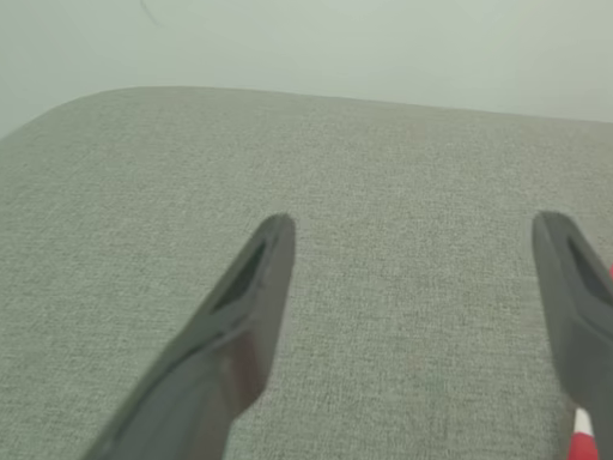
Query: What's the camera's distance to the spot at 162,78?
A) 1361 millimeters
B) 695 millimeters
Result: B)
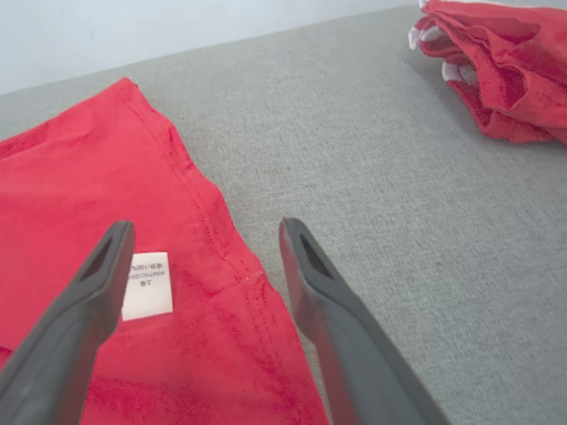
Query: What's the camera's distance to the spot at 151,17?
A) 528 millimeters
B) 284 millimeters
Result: A)
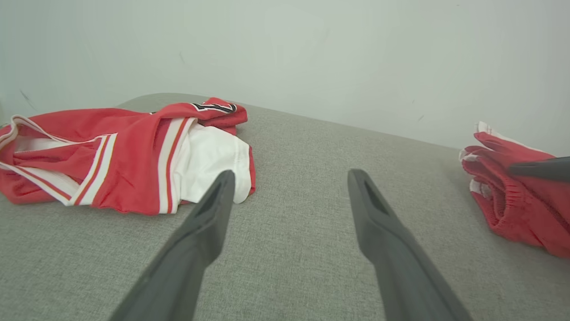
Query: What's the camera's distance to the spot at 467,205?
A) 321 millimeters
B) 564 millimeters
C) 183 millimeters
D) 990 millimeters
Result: A)
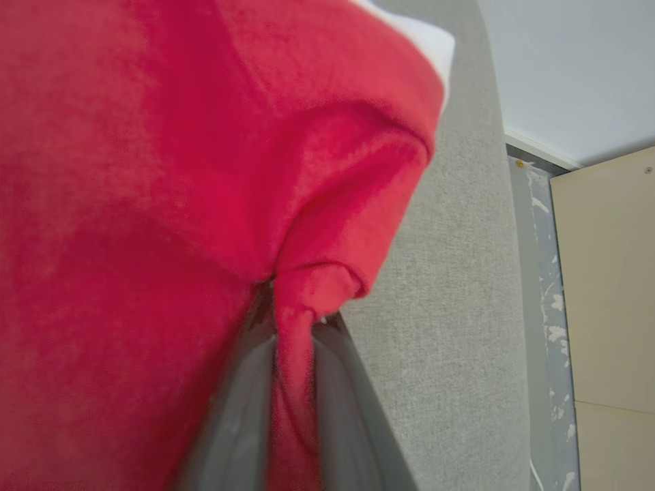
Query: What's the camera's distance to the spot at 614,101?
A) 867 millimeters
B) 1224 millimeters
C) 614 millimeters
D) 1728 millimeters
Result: C)
